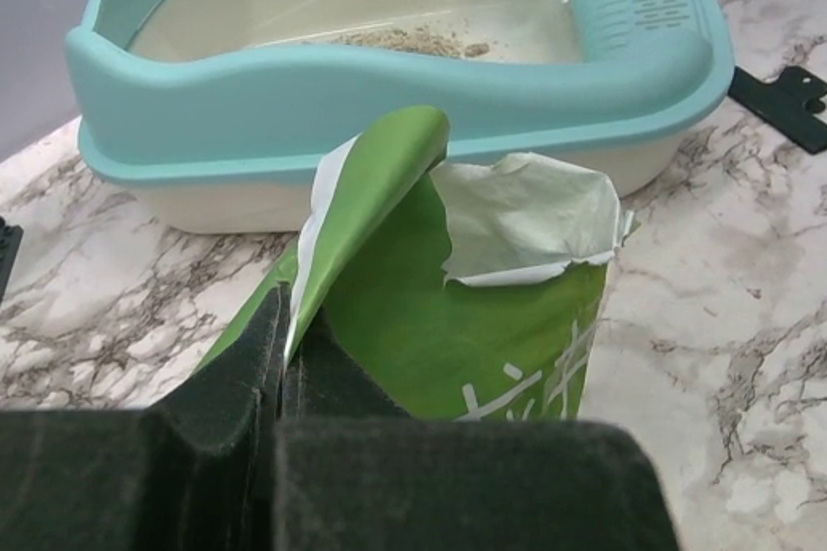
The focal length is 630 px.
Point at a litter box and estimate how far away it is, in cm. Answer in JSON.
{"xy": [218, 76], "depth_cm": 39.0}
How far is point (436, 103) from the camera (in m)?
0.379
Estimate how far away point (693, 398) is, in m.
0.349
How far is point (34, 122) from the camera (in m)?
0.682
